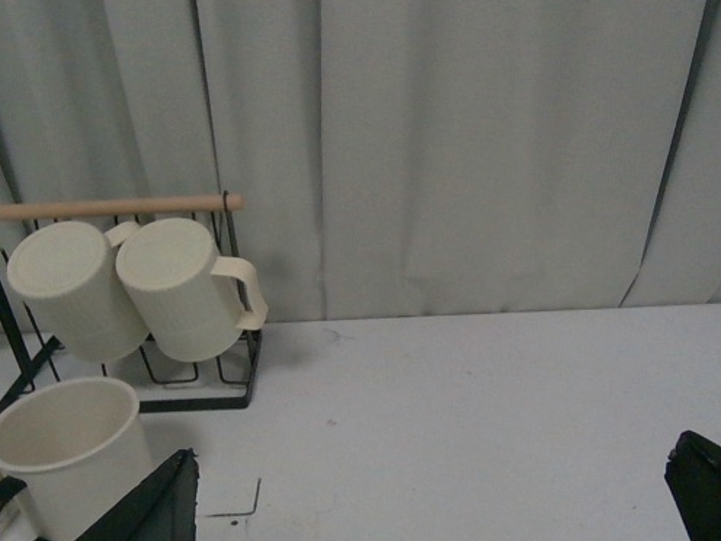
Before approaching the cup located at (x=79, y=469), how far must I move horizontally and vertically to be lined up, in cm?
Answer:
Left 18.2 centimeters, then down 18.4 centimeters.
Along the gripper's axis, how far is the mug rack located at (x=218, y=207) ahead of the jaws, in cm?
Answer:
Approx. 39.6 centimeters.
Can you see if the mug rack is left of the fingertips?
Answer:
Yes.
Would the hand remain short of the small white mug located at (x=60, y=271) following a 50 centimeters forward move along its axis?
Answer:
No.
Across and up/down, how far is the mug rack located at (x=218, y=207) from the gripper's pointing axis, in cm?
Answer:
Left 13.1 centimeters, then down 9.1 centimeters.
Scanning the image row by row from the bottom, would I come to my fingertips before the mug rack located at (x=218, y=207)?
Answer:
Yes.
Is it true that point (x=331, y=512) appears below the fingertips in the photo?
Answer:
Yes.
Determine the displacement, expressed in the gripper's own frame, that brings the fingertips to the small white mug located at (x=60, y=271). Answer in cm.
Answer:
Left 23.2 centimeters, then down 11.0 centimeters, then forward 31.1 centimeters.
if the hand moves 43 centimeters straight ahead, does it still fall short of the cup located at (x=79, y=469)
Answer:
No.
